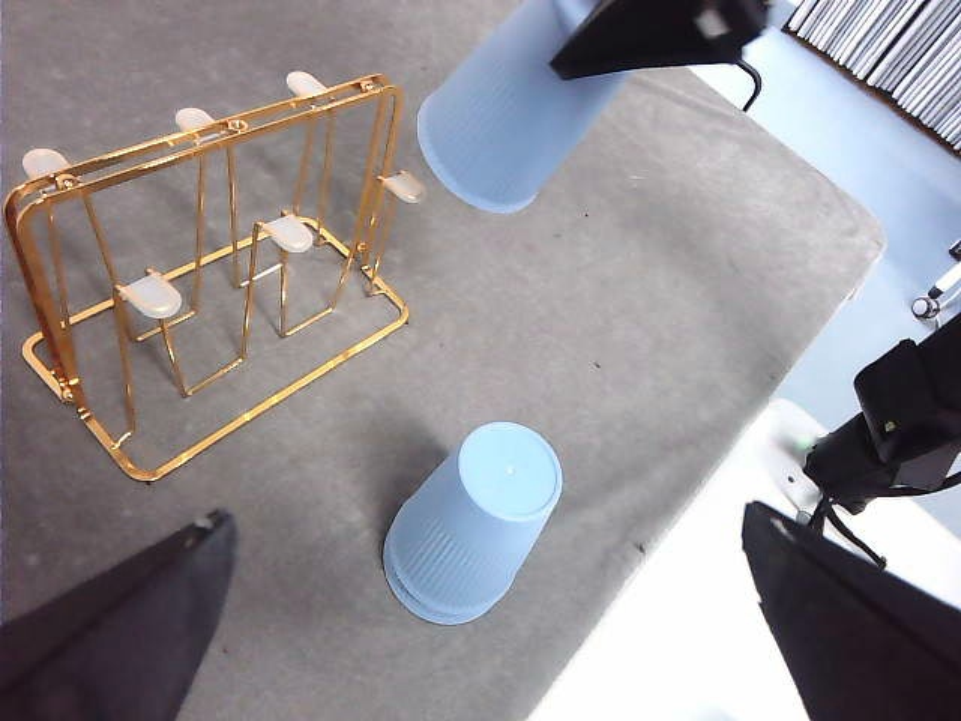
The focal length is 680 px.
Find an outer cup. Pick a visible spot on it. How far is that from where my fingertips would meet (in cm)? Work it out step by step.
Where the fingertips would meet: pixel (497, 524), depth: about 12.3 cm
Outer cup: pixel (461, 536), depth: about 35.2 cm
Ahead = object depth - fingertip depth = 35.2 - 12.3 = 22.9 cm
Right of the fingertips: about -1.6 cm
Down from the fingertips: about 6.1 cm
Total distance = sqrt(ahead^2 + right^2 + down^2) = sqrt(22.9^2 + (-1.6)^2 + 6.1^2) = 23.8 cm
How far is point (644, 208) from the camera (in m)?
0.740
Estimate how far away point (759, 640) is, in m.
0.484
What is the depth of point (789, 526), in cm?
10.7
